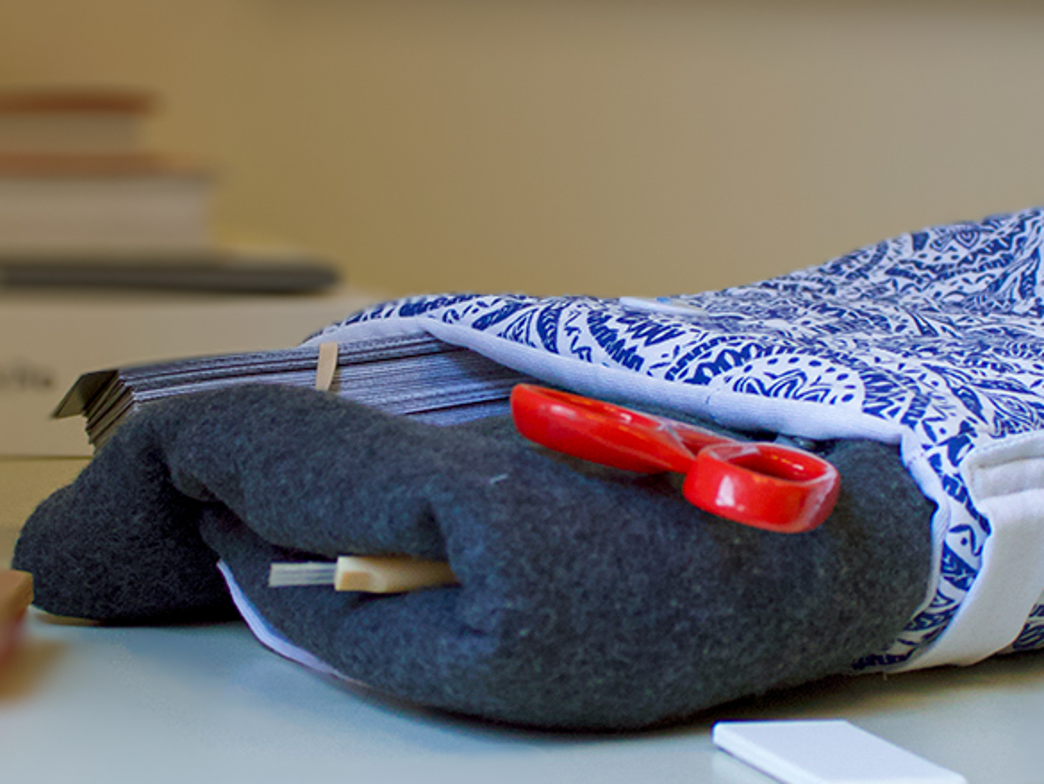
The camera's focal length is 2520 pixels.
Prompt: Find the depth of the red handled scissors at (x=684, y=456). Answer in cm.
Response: 57.1 cm

